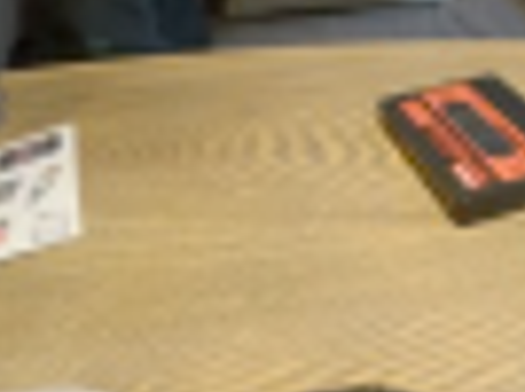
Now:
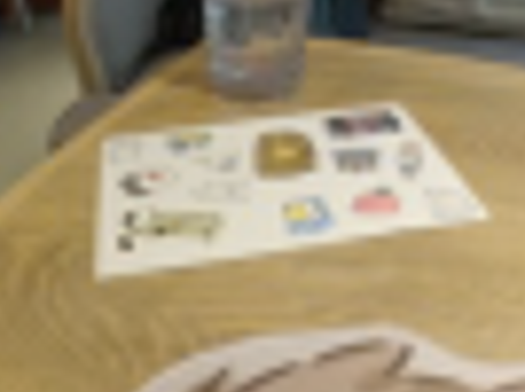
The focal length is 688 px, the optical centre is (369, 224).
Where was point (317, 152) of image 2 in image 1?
out of view
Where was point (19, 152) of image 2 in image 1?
out of view
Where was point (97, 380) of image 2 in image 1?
out of view
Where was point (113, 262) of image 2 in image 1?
out of view
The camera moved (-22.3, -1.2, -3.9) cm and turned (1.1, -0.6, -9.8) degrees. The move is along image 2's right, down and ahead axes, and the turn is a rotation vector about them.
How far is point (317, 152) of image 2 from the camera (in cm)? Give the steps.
In image 1: out of view, so can't triangulate
Depth by eye ~ 45.2 cm
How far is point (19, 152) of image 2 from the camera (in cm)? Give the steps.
In image 1: out of view, so can't triangulate
Depth by eye ~ 202.8 cm
